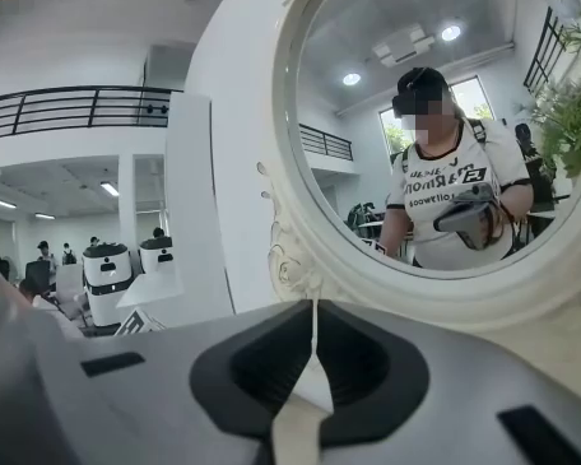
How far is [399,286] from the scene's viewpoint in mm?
194

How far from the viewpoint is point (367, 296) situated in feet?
0.736

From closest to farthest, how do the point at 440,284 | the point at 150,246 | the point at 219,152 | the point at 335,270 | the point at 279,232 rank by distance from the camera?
the point at 440,284
the point at 335,270
the point at 279,232
the point at 219,152
the point at 150,246

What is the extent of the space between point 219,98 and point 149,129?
2.615 m

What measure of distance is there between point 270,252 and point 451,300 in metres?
0.325

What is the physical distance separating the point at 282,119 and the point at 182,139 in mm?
914

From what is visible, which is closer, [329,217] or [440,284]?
[440,284]

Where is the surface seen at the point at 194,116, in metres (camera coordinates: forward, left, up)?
(0.973, 0.591, 0.664)

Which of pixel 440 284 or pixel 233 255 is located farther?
pixel 233 255

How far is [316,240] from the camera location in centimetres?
27.6

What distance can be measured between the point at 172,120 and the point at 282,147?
0.997 m

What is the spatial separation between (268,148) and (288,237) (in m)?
0.171

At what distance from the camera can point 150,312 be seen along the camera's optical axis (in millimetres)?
892

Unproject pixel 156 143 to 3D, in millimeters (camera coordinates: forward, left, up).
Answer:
(2518, 2125, 1299)

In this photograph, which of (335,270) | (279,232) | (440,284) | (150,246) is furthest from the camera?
(150,246)

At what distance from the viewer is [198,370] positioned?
5.2cm

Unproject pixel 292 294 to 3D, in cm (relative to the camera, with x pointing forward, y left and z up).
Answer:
(36.8, -0.3, -12.0)

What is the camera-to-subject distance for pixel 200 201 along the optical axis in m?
1.027

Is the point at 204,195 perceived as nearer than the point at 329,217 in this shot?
No

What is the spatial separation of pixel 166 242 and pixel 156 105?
8.843 feet

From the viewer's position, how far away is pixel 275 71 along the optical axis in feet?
0.995

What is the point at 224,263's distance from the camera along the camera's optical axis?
1.092 meters

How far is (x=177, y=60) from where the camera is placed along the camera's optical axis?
9.834 ft
